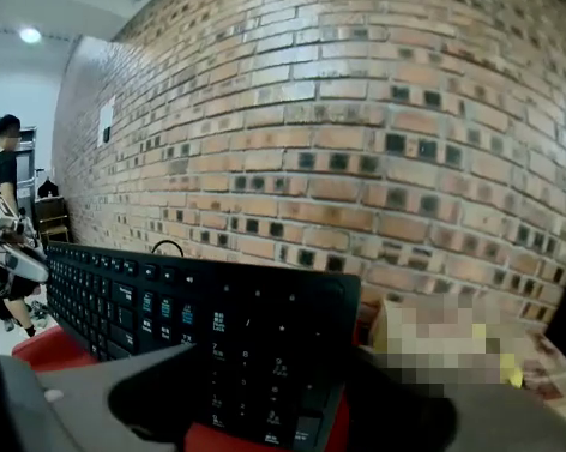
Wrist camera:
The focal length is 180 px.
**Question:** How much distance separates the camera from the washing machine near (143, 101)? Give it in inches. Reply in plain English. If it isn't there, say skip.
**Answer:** skip

